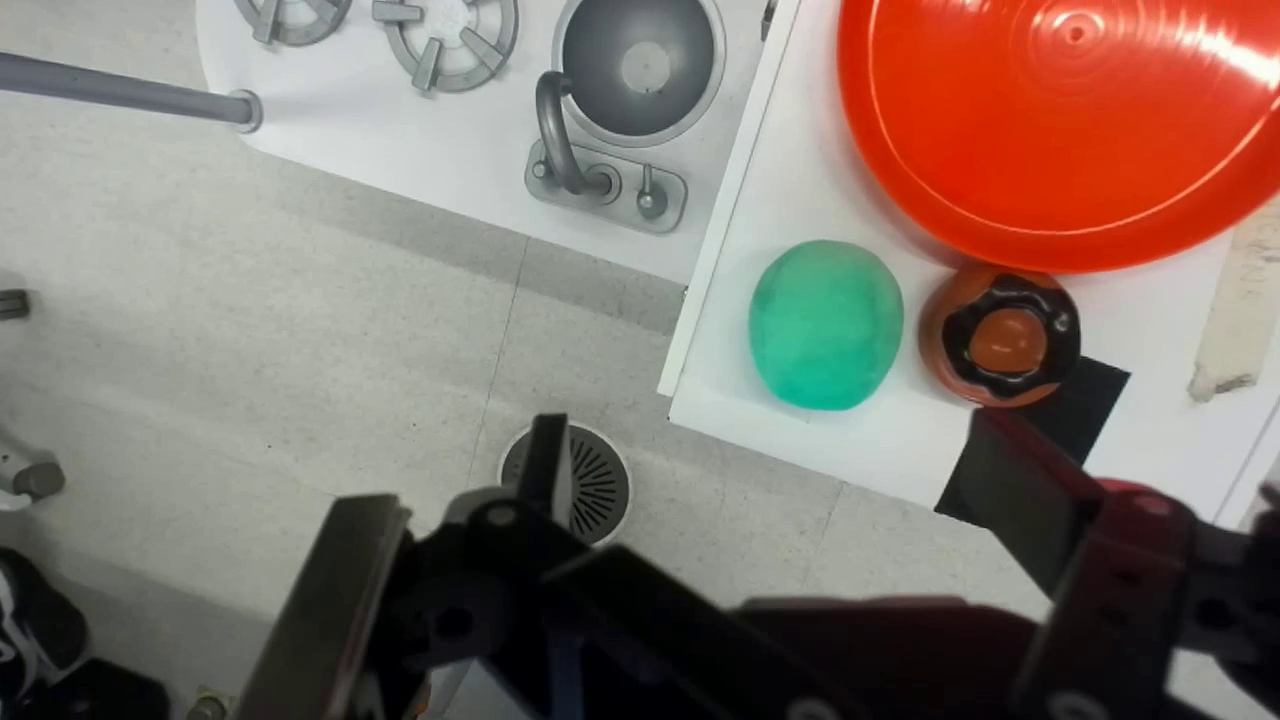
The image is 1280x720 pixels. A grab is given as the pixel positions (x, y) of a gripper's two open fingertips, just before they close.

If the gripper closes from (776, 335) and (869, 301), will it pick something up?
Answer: No

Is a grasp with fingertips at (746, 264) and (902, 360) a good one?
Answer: Yes

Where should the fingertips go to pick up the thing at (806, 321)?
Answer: [[728, 357], [923, 277]]

